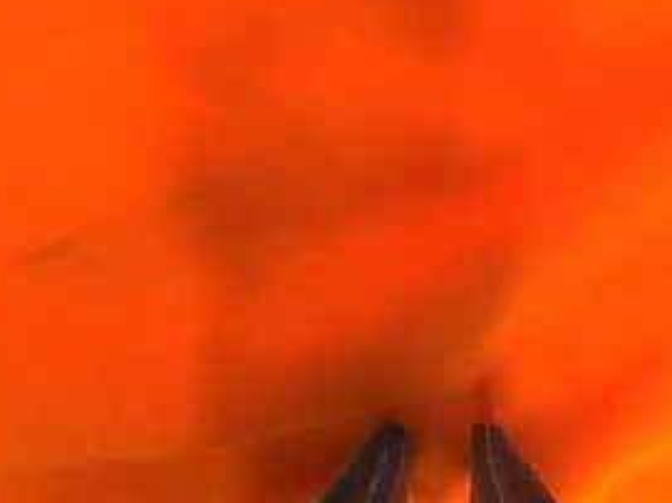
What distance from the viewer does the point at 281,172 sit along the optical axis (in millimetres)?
119

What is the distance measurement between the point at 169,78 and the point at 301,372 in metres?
0.039

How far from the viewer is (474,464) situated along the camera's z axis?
128 mm

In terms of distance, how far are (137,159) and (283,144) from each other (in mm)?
17

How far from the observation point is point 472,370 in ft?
0.414

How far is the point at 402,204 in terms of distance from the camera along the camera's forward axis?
4.68 inches

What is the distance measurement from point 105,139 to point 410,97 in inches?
1.41

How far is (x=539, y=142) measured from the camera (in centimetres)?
11.7

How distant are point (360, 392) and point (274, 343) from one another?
1.4cm

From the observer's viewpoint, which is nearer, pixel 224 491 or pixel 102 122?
pixel 102 122

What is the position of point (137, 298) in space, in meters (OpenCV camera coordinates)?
(-0.024, 0.006, 0.122)

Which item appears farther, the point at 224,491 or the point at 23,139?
the point at 224,491

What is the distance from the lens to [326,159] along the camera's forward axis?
0.118 meters

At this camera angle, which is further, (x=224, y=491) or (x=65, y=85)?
(x=224, y=491)

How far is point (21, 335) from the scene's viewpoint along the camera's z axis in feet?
0.402

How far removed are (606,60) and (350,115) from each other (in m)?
0.031

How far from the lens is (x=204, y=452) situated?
5.19 inches

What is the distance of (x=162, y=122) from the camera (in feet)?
0.386

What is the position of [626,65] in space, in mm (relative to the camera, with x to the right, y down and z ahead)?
(35, -22, 114)

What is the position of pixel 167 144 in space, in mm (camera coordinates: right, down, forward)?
(-19, -12, 118)

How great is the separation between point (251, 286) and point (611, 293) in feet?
0.149
